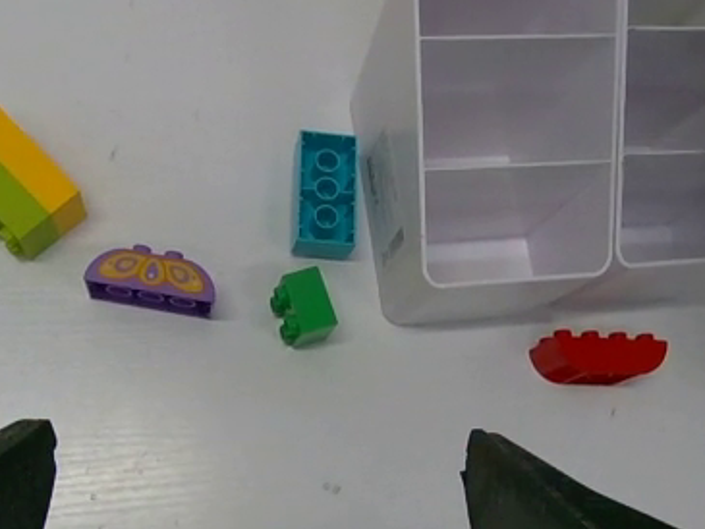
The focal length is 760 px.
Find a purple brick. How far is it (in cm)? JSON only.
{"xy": [134, 275], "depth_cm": 36.3}
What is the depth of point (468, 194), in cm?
35.8
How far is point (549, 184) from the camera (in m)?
0.36
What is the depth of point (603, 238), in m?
0.36
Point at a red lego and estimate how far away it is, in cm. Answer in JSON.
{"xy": [566, 360], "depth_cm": 38.7}
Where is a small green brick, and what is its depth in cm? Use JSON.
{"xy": [300, 302], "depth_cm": 37.2}
